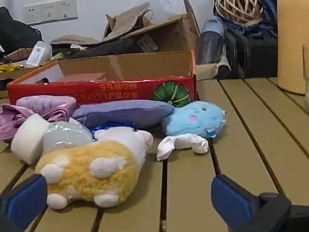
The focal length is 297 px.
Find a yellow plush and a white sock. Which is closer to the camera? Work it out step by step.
Yellow plush: at (90, 172), depth ≈ 25.7 cm
White sock: at (197, 144), depth ≈ 34.4 cm
Compare the depths: 25.7 < 34.4
Closer to the camera: yellow plush
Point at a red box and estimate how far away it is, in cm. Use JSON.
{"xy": [102, 90], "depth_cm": 45.9}
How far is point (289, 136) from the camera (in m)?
0.360
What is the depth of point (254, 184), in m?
0.277
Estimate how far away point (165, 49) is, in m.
0.828
